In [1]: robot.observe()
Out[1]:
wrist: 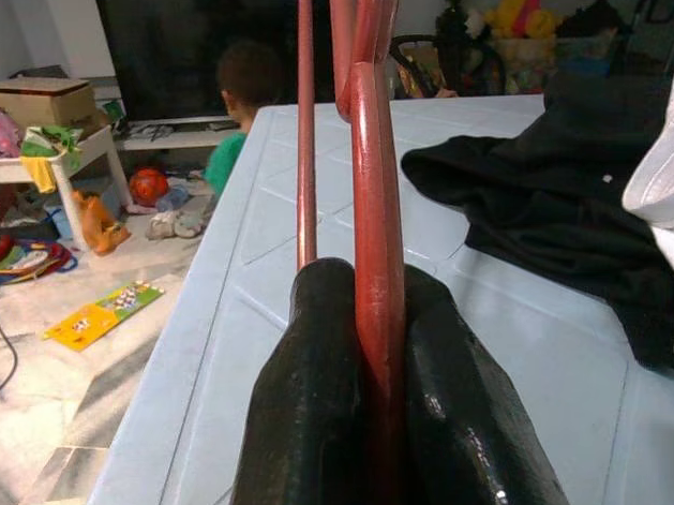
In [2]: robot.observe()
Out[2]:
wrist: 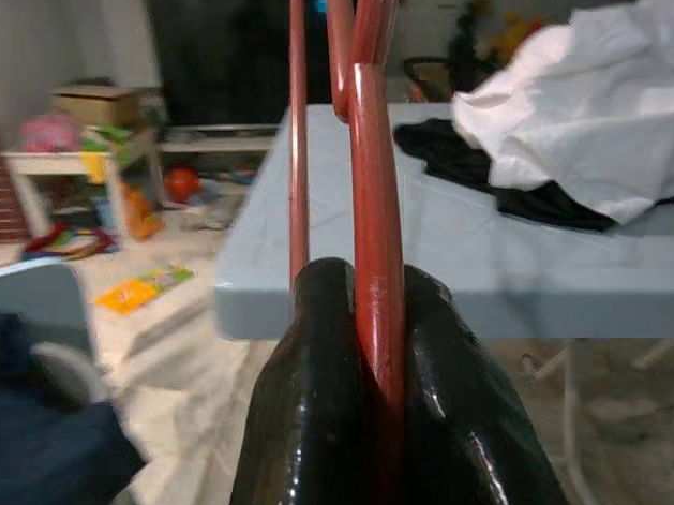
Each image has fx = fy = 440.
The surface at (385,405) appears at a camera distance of 6 cm.
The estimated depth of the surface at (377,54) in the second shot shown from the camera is 8 cm.
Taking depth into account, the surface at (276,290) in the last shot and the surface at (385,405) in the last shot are 23 cm apart.
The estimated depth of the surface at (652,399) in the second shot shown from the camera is 114 cm.
